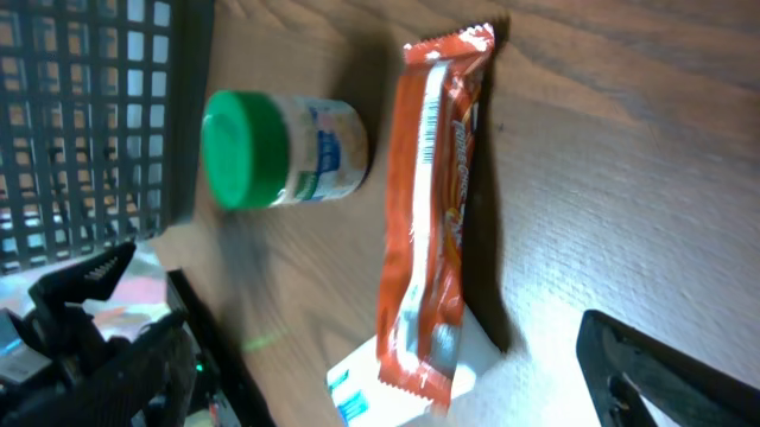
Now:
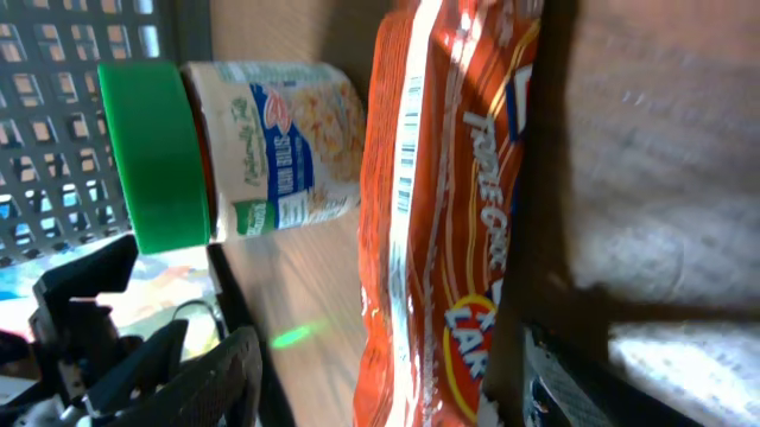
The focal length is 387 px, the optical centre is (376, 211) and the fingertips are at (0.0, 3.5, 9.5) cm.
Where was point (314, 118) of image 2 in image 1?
[341, 129]
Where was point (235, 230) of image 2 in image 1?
[293, 194]
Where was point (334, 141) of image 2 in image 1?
[351, 144]
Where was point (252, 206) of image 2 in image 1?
[309, 175]
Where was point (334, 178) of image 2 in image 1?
[350, 165]
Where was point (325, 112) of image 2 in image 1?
[346, 126]
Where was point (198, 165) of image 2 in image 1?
[286, 147]
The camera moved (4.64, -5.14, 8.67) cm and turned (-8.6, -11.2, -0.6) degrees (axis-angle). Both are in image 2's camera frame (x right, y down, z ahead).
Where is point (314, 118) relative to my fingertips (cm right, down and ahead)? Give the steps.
In image 1: (341, 129)
Lens distortion: small
Without the rotation = (341, 129) rotated by (8.6, 11.2, 0.6) degrees = (418, 65)
Parallax in x = 418 − 314 = 104 px
Pixels from centre = 418 − 376 = 42 px
Depth = (focal length × move right − pixels from centre × move ahead) / parallax = (387 × 4.64 − 42 × 8.67) / 104 = (1795.68 − 364.14) / 104 = 1431.54 / 104 = 13.8 cm
Right of the camera = (x − centre x) × depth / focal length = (314 − 376) × 13.8 / 387 = -2.2 cm
Down from the camera = (y − centre y) × depth / focal length = (118 − 211) × 13.8 / 387 = -3.3 cm
From the fingertips = (right, down, depth) − fingertips = (-2.2, -3.3, 13.8) − (0.0, 3.5, 9.5) = (-2.2, -6.8, 4.3) cm
If I closed now, would that point be between the fingertips? no
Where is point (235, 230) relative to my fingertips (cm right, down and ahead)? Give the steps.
In image 1: (293, 194)
Lens distortion: small
Without the rotation = (293, 194) rotated by (8.6, 11.2, 0.6) degrees = (370, 135)
Parallax in x = 370 − 235 = 135 px
Pixels from centre = 370 − 376 = -6 px
Depth = (focal length × move right − pixels from centre × move ahead) / parallax = (387 × 4.64 − (-6) × 8.67) / 135 = (1795.68 − (-52.02)) / 135 = 1847.7 / 135 = 13.7 cm
Right of the camera = (x − centre x) × depth / focal length = (235 − 376) × 13.7 / 387 = -5.0 cm
Down from the camera = (y − centre y) × depth / focal length = (230 − 211) × 13.7 / 387 = 0.7 cm
From the fingertips = (right, down, depth) − fingertips = (-5.0, 0.7, 13.7) − (0.0, 3.5, 9.5) = (-5.0, -2.8, 4.2) cm
If I closed now, would that point be between the fingertips? no
